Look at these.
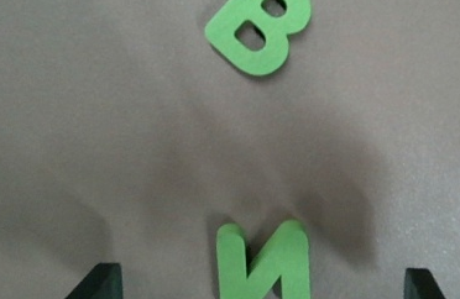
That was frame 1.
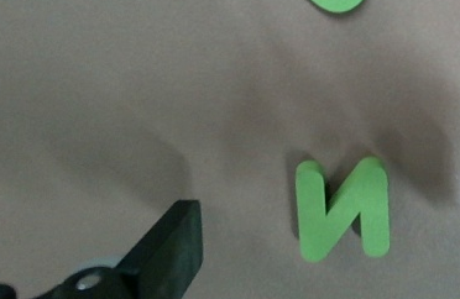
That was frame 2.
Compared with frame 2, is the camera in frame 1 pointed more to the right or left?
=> right
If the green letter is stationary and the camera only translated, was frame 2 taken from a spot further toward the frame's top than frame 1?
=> no
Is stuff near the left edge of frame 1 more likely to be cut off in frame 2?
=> no
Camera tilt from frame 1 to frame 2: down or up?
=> down
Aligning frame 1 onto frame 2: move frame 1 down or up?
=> up
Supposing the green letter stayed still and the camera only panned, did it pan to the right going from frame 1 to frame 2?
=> no
